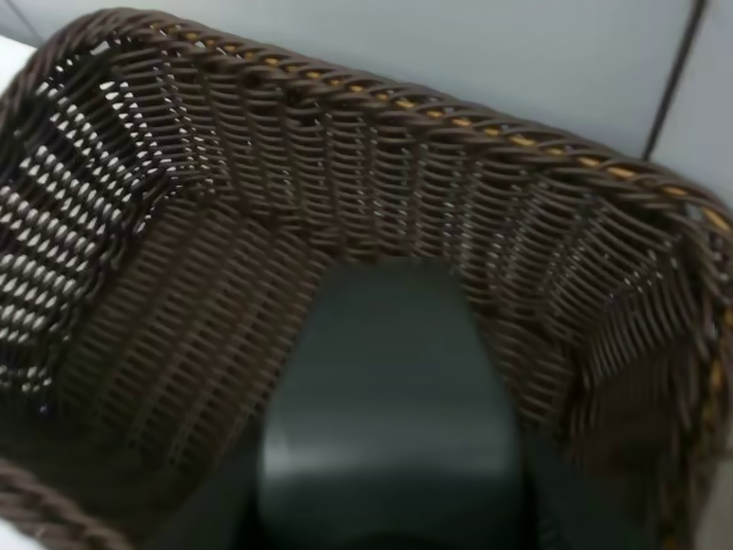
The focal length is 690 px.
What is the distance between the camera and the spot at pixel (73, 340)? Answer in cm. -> 37.7 centimetres
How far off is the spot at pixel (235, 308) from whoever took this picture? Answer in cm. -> 37.6 centimetres
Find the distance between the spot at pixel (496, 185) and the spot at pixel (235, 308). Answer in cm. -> 16.2 centimetres
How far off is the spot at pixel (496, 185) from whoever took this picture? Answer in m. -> 0.290 metres
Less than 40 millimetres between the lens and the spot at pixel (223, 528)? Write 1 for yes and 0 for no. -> 0
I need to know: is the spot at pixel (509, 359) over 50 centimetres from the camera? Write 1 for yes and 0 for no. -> 0
